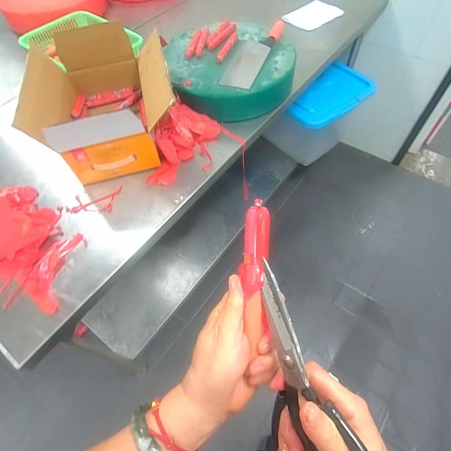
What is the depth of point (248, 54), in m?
0.839
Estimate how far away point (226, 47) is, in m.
0.883
